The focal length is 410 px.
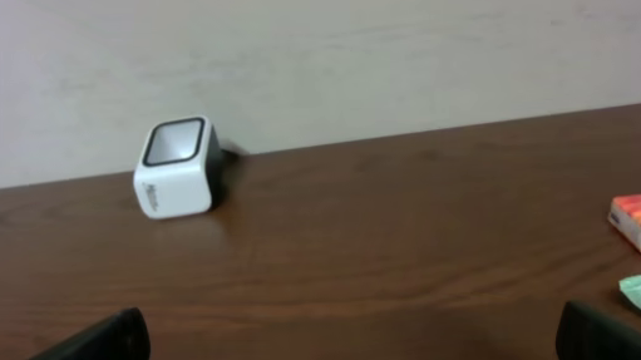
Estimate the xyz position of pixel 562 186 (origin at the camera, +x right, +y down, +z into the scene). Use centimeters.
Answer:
(26.2, 0.7, 42.2)

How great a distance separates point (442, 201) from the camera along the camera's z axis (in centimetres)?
44.1

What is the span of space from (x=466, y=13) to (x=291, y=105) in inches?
10.68

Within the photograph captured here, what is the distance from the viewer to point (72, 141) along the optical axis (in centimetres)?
65.1

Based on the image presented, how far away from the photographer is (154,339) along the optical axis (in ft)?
1.127

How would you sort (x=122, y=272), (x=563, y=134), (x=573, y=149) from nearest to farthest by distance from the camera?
(x=122, y=272) → (x=573, y=149) → (x=563, y=134)

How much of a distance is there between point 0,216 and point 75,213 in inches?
5.54

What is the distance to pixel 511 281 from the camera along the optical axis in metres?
0.320

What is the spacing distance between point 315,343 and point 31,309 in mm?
300

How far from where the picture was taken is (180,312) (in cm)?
36.5

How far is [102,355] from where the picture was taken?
80 millimetres

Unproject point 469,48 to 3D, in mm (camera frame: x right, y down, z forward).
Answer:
(208, -182, 558)

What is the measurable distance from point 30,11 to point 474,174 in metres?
0.611

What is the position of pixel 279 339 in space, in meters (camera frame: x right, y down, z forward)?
(-0.032, 0.125, 0.316)

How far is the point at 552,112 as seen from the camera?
0.593m

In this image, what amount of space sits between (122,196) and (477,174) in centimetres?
49.4

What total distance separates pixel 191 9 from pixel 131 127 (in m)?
0.204

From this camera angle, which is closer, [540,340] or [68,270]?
[540,340]

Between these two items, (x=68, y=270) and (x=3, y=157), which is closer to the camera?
(x=68, y=270)

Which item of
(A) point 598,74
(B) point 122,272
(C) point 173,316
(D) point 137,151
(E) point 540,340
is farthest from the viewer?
(D) point 137,151

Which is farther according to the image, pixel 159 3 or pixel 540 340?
pixel 159 3

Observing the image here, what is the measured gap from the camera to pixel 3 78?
2.000ft

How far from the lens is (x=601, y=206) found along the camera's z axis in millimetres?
383
